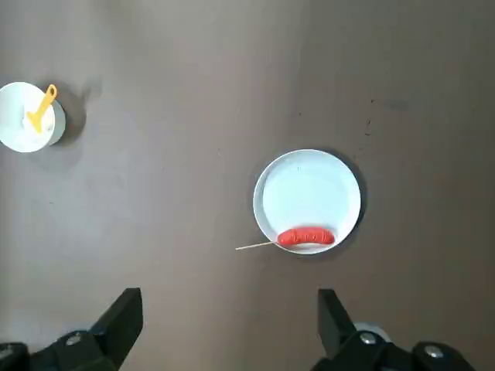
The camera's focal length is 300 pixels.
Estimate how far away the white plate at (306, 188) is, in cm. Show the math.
Actual span ~ 18.4 cm
Edge pixels: (253, 201), (360, 201)
Apparent span = 360 - 253 = 107 px
Depth = focal length * actual span / apparent span = 300 * 18.4 / 107 = 51.6 cm
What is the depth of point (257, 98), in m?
0.519
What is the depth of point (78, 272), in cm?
59.0
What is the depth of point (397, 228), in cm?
52.7
